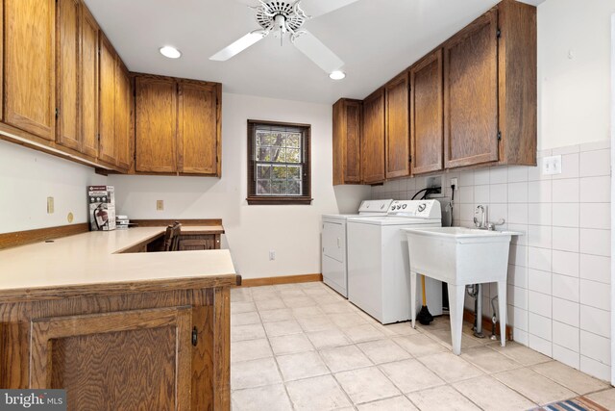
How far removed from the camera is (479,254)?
2117 millimetres

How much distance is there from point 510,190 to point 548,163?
317 millimetres

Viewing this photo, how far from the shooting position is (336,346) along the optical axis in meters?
2.23

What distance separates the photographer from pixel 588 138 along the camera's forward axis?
1833 millimetres

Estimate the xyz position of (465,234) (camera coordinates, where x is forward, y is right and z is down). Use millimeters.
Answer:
(2105, 1105, 201)

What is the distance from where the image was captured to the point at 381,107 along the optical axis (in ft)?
11.4

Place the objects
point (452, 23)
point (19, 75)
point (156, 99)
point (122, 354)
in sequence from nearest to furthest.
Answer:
point (122, 354)
point (19, 75)
point (452, 23)
point (156, 99)

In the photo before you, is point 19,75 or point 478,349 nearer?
point 19,75

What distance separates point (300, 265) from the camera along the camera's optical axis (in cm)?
398

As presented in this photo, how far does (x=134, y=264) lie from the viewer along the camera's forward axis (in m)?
1.15

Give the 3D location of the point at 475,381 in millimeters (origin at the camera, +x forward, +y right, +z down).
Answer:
(1765, 982, 1030)

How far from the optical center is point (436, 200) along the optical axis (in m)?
2.88

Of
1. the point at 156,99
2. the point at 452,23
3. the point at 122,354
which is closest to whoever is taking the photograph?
the point at 122,354

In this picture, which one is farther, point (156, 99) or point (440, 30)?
point (156, 99)

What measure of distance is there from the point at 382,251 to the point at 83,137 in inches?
94.8

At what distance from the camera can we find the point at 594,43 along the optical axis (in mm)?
1808

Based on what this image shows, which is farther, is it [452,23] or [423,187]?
[423,187]

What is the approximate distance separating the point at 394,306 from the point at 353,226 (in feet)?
2.90

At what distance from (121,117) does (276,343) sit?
2446mm

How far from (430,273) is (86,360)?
214cm

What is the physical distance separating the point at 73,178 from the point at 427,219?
10.1 ft

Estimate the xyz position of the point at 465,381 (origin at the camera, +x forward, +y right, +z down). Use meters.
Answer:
(1.77, 0.93, 1.03)

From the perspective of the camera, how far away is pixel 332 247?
369 centimetres
